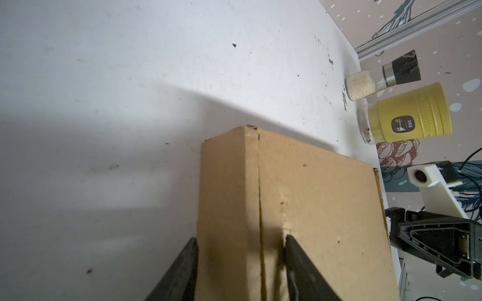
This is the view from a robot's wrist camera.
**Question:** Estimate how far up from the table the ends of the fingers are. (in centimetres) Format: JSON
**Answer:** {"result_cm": 3.2}

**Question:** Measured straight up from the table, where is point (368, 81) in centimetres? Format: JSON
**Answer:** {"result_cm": 4.7}

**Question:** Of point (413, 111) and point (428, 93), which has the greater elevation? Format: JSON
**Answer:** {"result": "point (428, 93)"}

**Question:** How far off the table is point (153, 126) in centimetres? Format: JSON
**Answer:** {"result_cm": 0.0}

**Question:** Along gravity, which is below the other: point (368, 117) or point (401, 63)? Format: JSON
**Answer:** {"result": "point (368, 117)"}

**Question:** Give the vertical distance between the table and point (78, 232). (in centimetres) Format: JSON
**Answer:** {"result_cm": 0.0}

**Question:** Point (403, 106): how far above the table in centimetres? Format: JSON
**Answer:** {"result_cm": 9.5}

